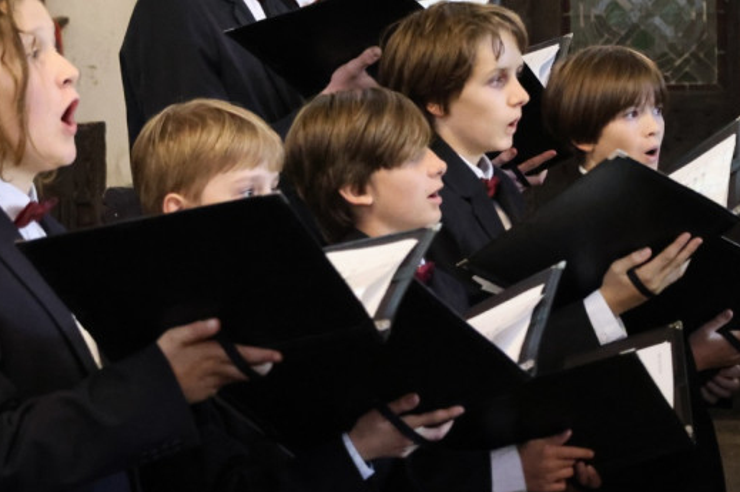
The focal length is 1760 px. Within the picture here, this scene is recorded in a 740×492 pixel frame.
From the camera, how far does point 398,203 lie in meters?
2.32

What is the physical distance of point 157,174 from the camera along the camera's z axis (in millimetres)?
2079

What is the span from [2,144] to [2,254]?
0.12 m

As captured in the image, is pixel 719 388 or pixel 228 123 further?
pixel 719 388

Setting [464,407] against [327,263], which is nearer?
[327,263]

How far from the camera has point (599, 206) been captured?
92.2 inches

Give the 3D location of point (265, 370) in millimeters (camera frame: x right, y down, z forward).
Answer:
(-104, 124, 1769)

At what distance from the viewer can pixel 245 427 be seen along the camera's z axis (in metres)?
2.14

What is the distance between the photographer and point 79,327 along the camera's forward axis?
6.35ft

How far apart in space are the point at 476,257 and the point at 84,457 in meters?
0.83

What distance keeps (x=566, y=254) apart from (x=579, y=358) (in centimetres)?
18

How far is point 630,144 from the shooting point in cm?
304

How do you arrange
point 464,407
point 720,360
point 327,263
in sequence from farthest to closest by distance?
point 720,360
point 464,407
point 327,263

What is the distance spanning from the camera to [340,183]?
234 cm

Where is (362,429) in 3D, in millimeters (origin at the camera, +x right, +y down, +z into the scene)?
(-8, 207, 1999)

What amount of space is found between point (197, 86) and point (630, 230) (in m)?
0.85

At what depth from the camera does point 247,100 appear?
9.96 ft

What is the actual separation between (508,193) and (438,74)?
284mm

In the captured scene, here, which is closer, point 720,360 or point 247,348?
point 247,348

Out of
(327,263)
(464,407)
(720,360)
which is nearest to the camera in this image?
(327,263)

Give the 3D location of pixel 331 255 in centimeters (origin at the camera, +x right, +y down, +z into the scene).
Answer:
(-4, 1, 181)

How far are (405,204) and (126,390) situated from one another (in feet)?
2.27

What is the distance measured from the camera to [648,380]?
2.18 m
